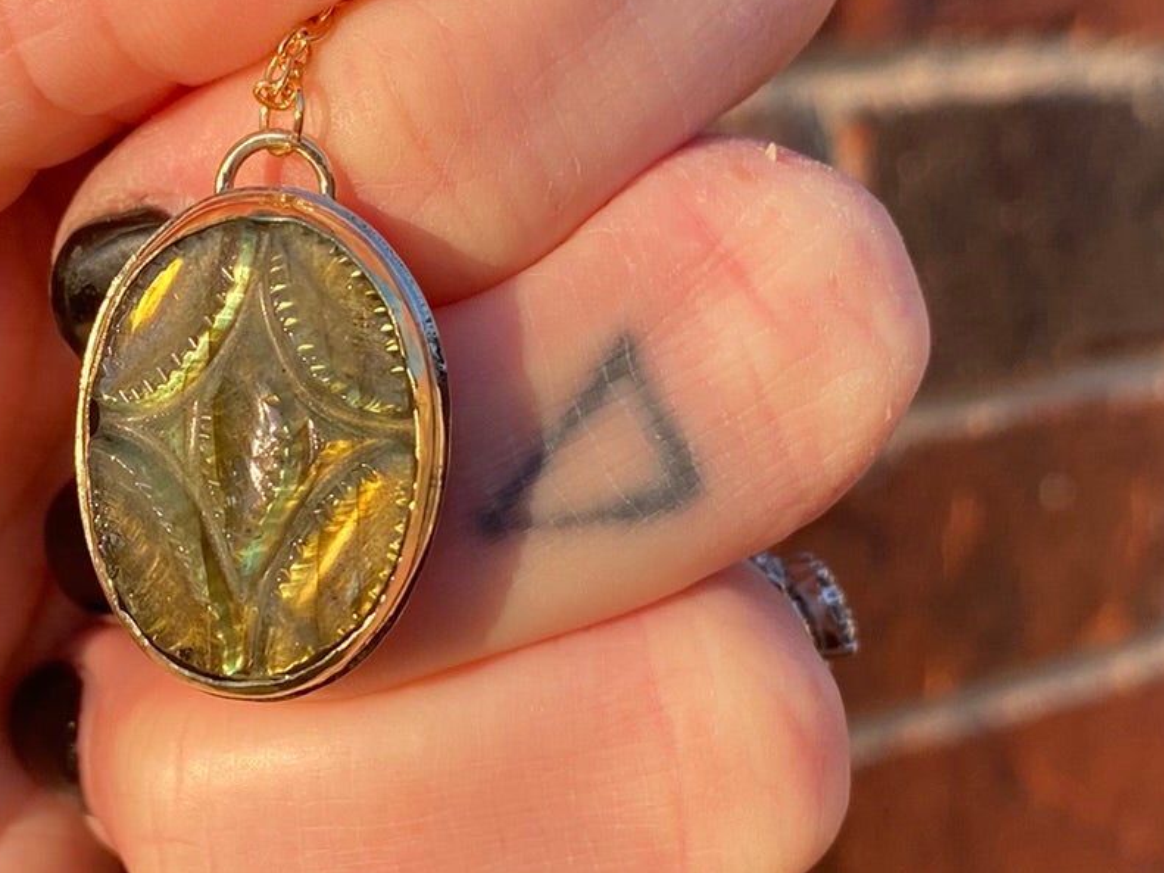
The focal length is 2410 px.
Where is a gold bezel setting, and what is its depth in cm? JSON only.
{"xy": [417, 371], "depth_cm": 12.4}
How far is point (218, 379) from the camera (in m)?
0.127
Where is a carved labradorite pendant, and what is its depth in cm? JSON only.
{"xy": [261, 435], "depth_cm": 12.8}
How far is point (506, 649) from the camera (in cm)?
13.0
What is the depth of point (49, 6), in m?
0.119
